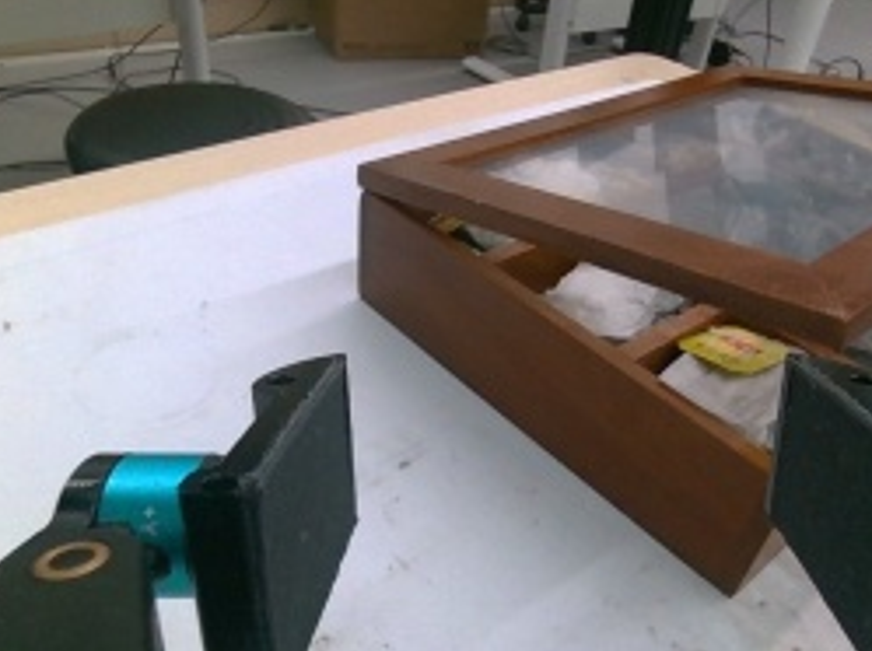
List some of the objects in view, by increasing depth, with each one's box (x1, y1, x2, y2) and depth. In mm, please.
yellow tea bag packet: [679, 326, 788, 374], 243 mm
black round stool: [67, 84, 315, 175], 939 mm

